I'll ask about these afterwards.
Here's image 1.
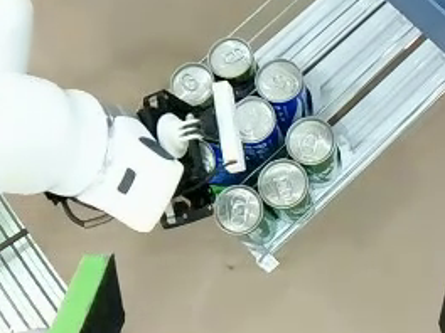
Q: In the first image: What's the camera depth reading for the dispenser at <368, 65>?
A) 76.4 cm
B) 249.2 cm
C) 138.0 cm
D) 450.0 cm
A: A
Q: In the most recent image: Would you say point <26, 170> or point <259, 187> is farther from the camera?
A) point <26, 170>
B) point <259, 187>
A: B
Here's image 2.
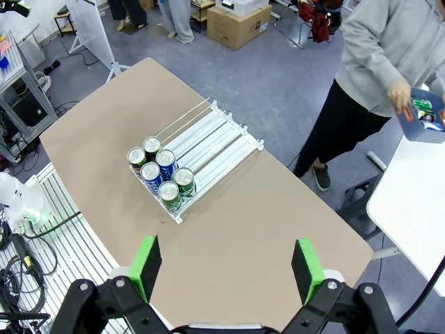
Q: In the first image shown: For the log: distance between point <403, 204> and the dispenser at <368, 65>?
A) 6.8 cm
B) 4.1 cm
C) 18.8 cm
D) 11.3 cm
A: C
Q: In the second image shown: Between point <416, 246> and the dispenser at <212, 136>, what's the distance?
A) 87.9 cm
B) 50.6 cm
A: A
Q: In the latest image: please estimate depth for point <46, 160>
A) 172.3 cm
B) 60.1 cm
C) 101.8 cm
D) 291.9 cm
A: A
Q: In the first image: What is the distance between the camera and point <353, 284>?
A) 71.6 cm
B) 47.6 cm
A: A
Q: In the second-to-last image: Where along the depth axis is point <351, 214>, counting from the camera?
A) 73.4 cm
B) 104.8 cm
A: A
